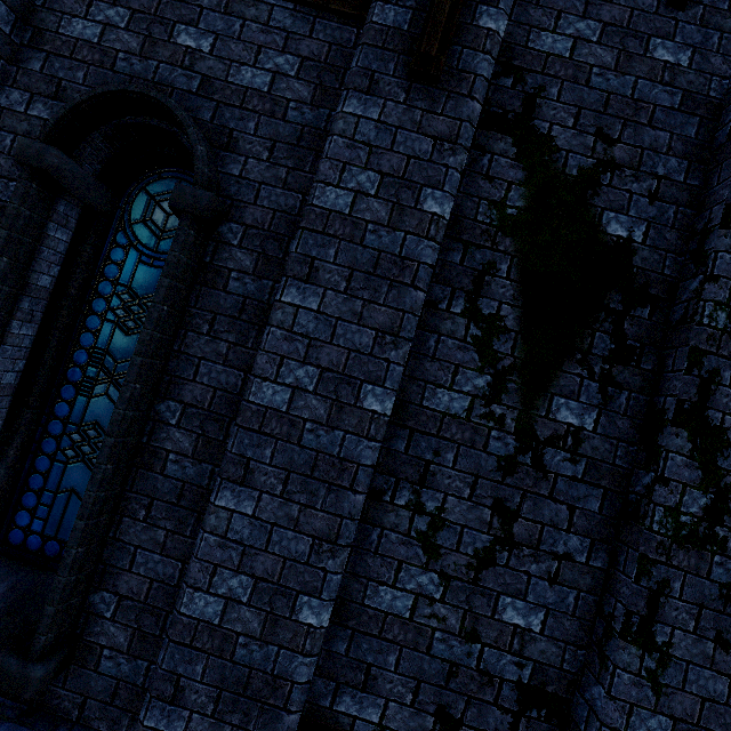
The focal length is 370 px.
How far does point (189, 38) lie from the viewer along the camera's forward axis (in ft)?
10.1

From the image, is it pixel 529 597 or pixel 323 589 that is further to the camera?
pixel 529 597

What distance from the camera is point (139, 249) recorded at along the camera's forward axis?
3.41 metres

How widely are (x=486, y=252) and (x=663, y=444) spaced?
1875 millimetres

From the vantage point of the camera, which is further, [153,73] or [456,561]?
[153,73]

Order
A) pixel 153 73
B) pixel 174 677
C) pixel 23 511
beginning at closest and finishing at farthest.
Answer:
pixel 174 677, pixel 153 73, pixel 23 511

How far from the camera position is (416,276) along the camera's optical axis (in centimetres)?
262

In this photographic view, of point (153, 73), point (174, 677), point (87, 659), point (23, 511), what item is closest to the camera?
point (174, 677)

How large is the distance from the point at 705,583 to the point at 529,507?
114cm

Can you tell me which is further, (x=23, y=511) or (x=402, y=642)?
(x=23, y=511)

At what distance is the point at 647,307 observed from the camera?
287 cm

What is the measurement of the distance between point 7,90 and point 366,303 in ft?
11.7

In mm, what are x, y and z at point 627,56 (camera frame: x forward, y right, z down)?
(3020, 2166, -2552)

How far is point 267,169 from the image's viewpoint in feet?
9.79

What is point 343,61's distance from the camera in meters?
3.04

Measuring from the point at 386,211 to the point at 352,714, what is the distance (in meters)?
3.69

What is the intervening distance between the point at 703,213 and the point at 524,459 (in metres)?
2.37

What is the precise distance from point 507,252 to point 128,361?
3434mm

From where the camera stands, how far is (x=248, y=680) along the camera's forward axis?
95.9 inches

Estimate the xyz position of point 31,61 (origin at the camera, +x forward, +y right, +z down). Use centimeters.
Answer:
(308, -281, -256)

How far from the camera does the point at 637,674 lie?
7.90 ft

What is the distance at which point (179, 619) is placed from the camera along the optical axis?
2.47 metres

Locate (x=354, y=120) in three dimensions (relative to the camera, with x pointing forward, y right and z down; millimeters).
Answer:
(2705, -80, -1813)
